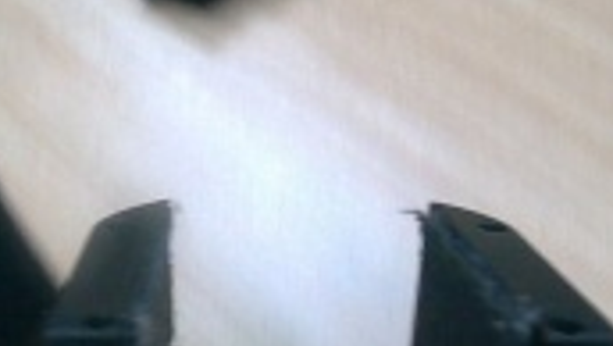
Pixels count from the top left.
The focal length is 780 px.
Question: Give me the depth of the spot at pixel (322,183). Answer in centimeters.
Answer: 20.3 cm, roughly.

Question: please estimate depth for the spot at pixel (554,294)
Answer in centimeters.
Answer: Somewhere near 8.3 cm.

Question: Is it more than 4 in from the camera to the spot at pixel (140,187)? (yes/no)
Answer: Yes

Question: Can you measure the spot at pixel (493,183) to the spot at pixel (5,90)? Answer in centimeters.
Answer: Looks like 13.5 cm.

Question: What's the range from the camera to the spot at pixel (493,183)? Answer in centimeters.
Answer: The spot at pixel (493,183) sits about 20.6 cm away.

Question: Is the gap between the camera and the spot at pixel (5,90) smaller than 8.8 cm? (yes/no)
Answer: No

